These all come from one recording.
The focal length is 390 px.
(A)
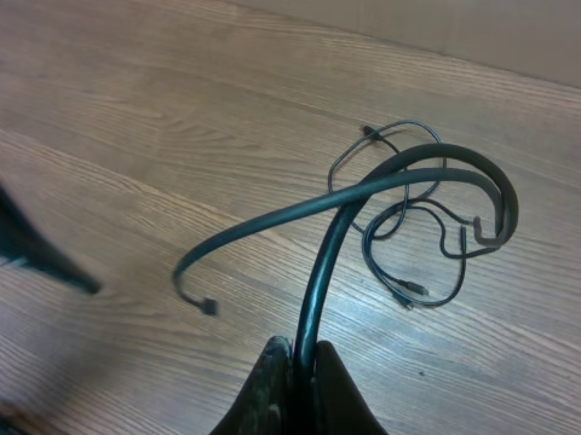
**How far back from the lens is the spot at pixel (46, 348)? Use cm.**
Roughly 57 centimetres.

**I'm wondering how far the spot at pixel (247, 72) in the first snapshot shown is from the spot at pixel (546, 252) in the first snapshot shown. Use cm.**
It comes to 54 centimetres.

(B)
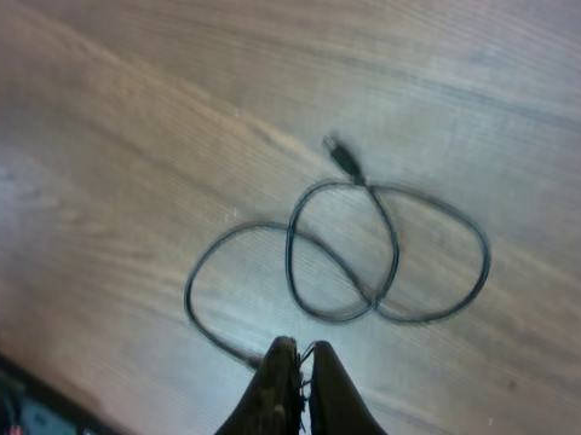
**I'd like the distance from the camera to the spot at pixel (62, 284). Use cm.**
Depth: 43 centimetres.

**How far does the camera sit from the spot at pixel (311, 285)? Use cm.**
35 centimetres from the camera.

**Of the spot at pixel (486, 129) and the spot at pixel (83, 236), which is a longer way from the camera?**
That would be the spot at pixel (83, 236).

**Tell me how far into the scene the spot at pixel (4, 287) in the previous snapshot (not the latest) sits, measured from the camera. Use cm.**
I'd estimate 61 centimetres.

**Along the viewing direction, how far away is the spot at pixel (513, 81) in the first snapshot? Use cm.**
Close to 59 centimetres.

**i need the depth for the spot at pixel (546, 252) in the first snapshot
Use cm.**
It's 50 centimetres away.

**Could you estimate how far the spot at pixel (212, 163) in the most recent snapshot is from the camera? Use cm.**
Depth: 36 centimetres.

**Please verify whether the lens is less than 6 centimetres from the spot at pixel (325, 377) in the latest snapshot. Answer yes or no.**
No

